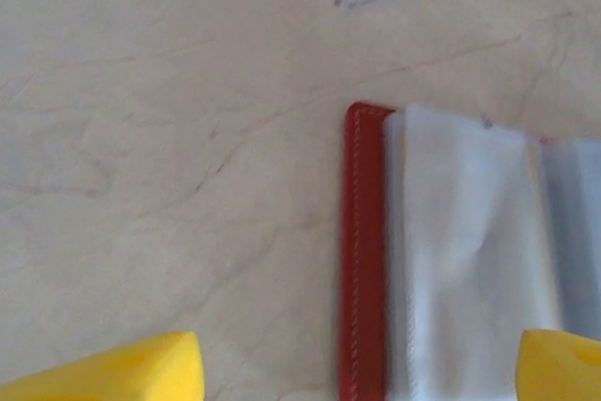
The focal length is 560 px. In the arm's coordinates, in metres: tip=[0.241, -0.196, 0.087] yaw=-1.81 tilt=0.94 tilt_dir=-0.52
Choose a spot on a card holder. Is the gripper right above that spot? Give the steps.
Card holder: pixel (364, 367)
Going straight down, the gripper lands at: (264, 380)
Gap right in the image ≈ 0.028 m
Gap up in the image ≈ 0.004 m
Image right, in the arm's axes = (cos(yaw), sin(yaw)) = (cos(-1.81), sin(-1.81)) = (-0.237, -0.972)
Image up, in the arm's axes = (-sin(yaw), cos(yaw)) = (0.972, -0.237)
Move = gap right × image right + gap up × image up = 0.028 × (-0.237, -0.972) + 0.004 × (0.972, -0.237) = (-0.003, -0.028) m
Target = tip + move = (0.241, -0.196) + (-0.003, -0.028) = (0.238, -0.224) m
Distance to move = √((-0.003)² + (-0.028)²) = 0.028 m
Lined up (within 0.02 m)? 0.028 ≥ 0.02, so no
